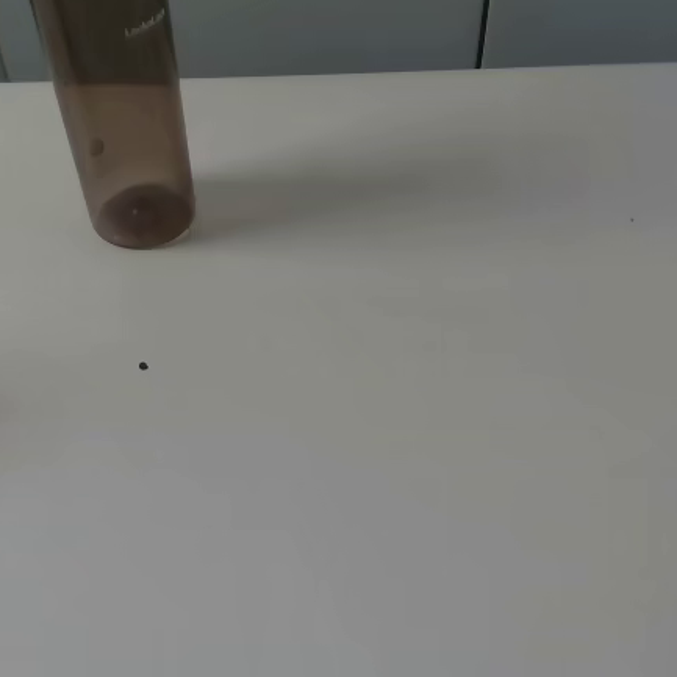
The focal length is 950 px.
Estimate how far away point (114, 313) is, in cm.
52.3
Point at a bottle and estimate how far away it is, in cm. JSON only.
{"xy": [121, 119], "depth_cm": 49.6}
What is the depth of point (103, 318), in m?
0.52
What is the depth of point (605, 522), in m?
0.42
